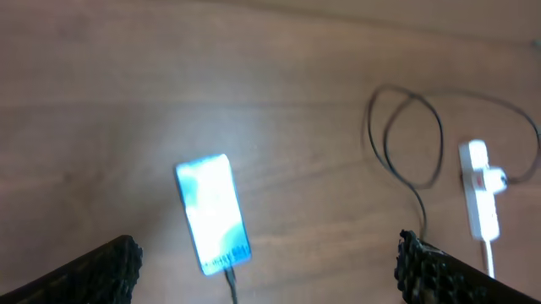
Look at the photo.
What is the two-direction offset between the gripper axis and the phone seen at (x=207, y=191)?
91 mm to the left; 150 mm down

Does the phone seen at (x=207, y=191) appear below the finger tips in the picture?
no

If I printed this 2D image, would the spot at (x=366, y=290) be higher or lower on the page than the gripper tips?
lower

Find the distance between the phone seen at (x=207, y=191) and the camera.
391 mm

